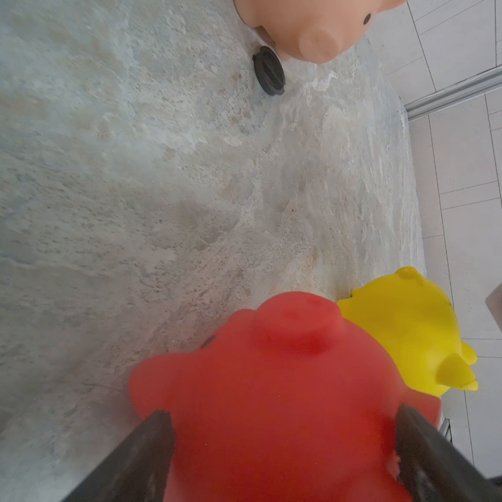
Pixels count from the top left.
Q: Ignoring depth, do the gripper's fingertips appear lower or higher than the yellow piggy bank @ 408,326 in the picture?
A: lower
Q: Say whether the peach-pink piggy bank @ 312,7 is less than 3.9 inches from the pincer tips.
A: no
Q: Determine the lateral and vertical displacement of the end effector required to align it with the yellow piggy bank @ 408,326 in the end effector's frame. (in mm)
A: 109 millimeters right, 82 millimeters down
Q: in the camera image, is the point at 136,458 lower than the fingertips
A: yes
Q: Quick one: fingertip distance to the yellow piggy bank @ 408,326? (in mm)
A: 194 millimeters
